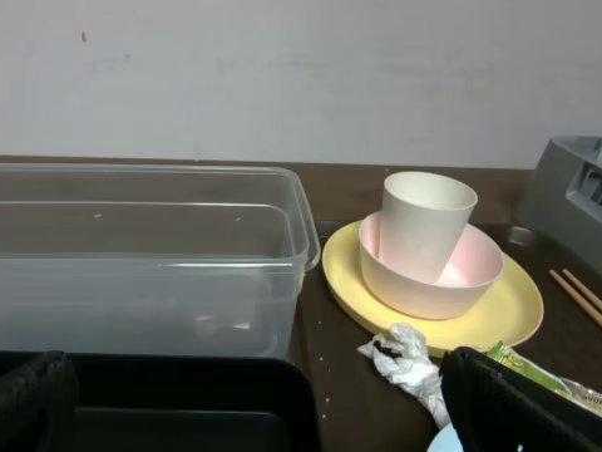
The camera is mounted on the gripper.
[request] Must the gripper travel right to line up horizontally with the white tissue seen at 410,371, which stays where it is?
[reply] yes
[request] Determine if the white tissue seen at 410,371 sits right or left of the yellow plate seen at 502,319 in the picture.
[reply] left
